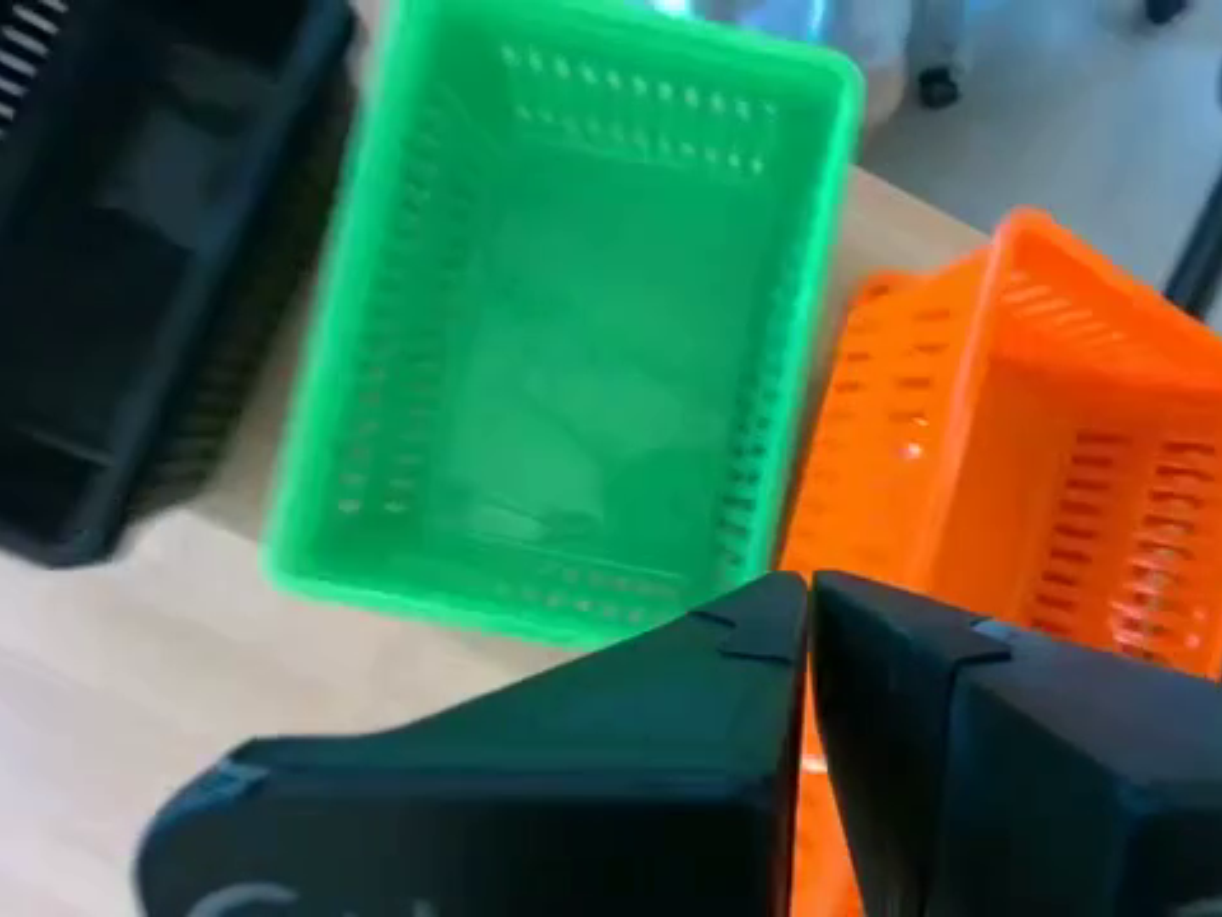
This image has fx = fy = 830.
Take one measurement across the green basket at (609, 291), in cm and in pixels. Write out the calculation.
Physical size ≈ 12.5 cm
Edges: (330, 272), (806, 368)
Size in the image = √((806 - 330)² + (368 - 272)²) = 486 px
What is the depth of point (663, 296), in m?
0.300
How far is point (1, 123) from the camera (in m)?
0.265
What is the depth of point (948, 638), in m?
0.072
